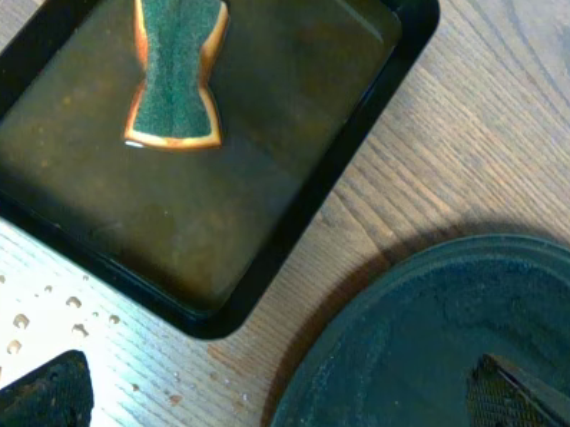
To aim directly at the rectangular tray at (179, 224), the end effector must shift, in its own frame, down.
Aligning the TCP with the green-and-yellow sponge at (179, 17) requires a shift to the left.
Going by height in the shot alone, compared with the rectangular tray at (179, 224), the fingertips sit lower.
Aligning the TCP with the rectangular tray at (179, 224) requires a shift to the left.
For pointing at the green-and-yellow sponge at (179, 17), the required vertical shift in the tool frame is up.
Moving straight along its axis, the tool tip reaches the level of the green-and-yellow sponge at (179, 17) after 22.2 cm.
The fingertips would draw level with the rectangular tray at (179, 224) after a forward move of 19.0 cm.
